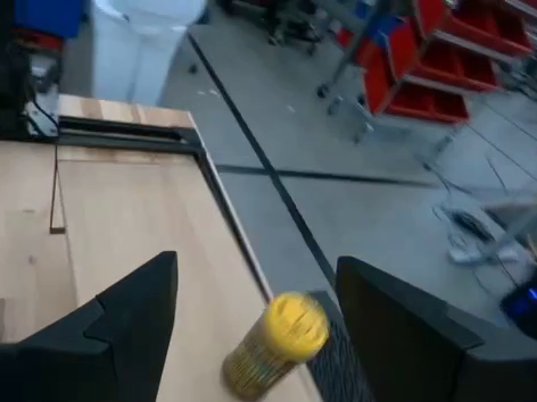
TCP vertical move in camera frame for the yellow-lidded jar seen at (284, 340): down
the yellow lid seen at (295, 317) left or right of hand: right
the yellow lid seen at (295, 317) range from camera (centimeters): 27.9
the yellow-lidded jar seen at (284, 340) forward separation from the jaw tips along the approach axis (centimeters): 12.0
